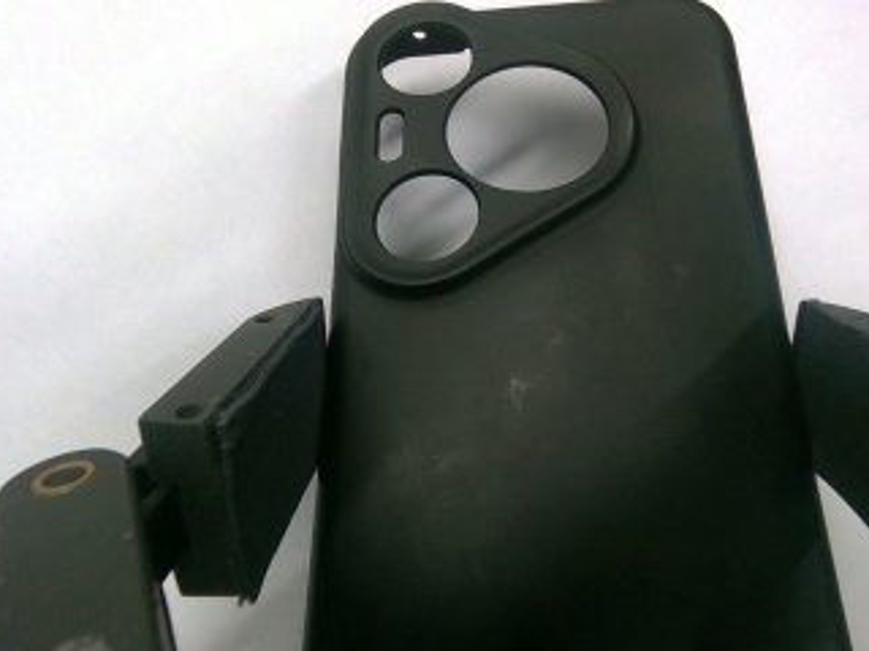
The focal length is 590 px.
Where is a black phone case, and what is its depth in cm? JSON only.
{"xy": [571, 508], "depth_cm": 8.3}
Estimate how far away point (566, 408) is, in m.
0.087
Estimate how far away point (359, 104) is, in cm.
10.2
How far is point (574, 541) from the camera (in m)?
0.082
